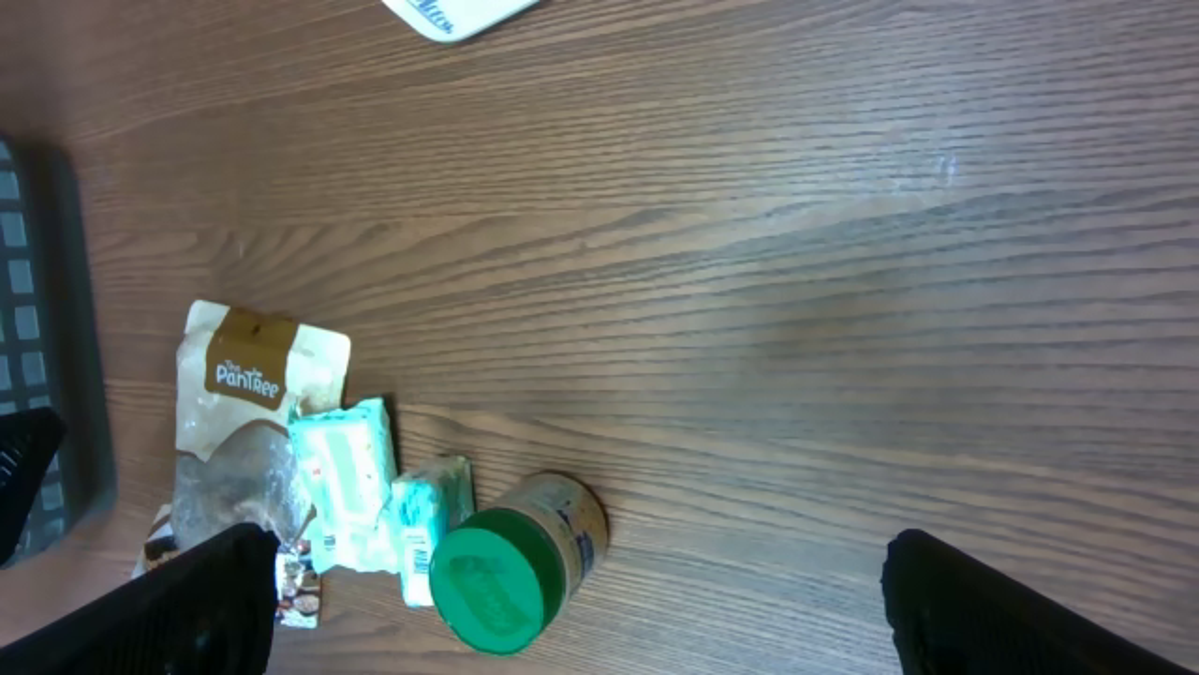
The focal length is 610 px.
How wide should I open the fingers to get around the green-lidded jar? In cm, please. Format: JSON
Answer:
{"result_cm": 6.1}
